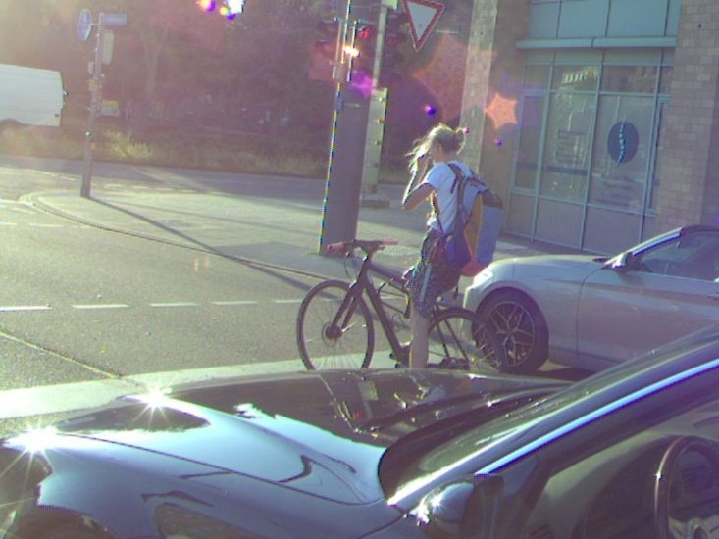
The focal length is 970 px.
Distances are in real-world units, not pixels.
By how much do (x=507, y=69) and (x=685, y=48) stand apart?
4.83 metres

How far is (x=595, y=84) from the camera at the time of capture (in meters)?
18.6

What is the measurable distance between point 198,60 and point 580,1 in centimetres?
5080

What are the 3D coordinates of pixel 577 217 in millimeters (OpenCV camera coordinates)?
(3875, -864, 16856)

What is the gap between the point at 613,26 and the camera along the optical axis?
53.0ft

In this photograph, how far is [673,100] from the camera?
1403 centimetres

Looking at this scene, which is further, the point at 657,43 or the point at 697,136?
the point at 657,43

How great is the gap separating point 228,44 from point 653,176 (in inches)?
2085

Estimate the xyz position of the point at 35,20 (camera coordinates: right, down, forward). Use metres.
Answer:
(-23.17, -17.87, 76.97)

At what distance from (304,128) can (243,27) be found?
10.2 meters

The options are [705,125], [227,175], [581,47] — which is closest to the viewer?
[705,125]

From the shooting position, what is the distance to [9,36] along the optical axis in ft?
255

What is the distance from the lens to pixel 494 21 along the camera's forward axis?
17940 mm

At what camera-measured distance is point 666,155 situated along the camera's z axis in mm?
14107

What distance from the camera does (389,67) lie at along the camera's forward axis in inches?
921

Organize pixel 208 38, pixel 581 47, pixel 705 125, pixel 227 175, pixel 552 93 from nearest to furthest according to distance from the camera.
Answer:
1. pixel 705 125
2. pixel 581 47
3. pixel 552 93
4. pixel 227 175
5. pixel 208 38

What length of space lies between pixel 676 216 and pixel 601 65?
3.61 m

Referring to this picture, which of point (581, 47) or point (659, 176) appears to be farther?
point (581, 47)

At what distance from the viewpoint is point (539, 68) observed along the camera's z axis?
60.2 feet

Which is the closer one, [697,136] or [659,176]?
[697,136]

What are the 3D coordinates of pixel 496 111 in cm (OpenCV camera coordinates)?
(262, -289, 1822)

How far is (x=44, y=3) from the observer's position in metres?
66.9

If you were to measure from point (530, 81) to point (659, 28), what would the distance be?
359 cm
